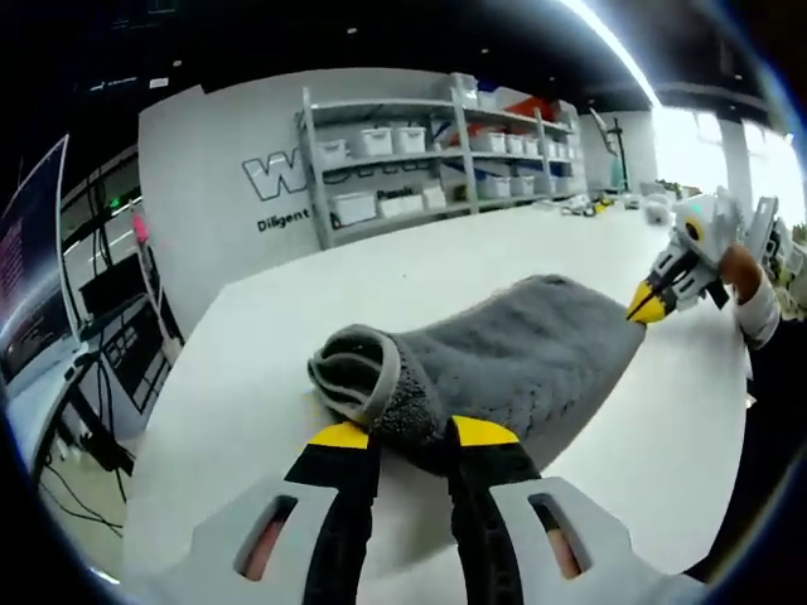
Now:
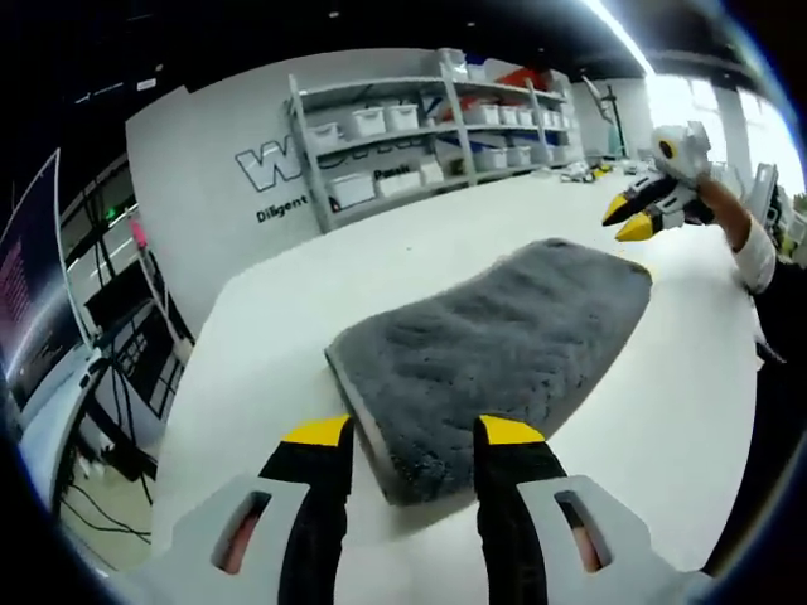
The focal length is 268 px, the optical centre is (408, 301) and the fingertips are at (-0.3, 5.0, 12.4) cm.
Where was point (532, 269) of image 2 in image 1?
[529, 306]
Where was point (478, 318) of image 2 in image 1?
[469, 352]
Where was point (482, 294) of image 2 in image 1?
[473, 329]
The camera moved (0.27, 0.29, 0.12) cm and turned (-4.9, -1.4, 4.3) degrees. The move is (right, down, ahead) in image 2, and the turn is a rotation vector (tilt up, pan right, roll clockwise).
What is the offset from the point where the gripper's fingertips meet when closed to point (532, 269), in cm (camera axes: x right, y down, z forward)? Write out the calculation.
In image 1: (529, 306)
Lens distortion: small
Corrected for the turn = (529, 306) rotated by (4.9, 1.4, -4.3) degrees = (537, 274)
Parallax in x = 537 - 532 = 5 px, too small to triangulate
Depth by eye ≈ 27.1 cm
Right of the camera ≈ 13.7 cm
Down from the camera ≈ -3.6 cm
From the fingertips = (right, down, depth) - fingertips = (13.7, -3.6, 27.1) - (-0.3, 5.0, 12.4) = (14.0, -8.6, 14.7) cm
Between the fingers? no
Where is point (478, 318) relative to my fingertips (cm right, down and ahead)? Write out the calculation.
In image 1: (469, 352)
Lens distortion: small
Corrected for the turn = (469, 352) rotated by (4.9, 1.4, -4.3) degrees = (478, 324)
Parallax in y = 324 - 318 = 6 px, too small to triangulate
Depth by eye ≈ 21.6 cm
Right of the camera ≈ 5.8 cm
Down from the camera ≈ 1.4 cm
From the fingertips = (right, down, depth) - fingertips = (5.8, 1.4, 21.6) - (-0.3, 5.0, 12.4) = (6.1, -3.6, 9.2) cm
Between the fingers? no
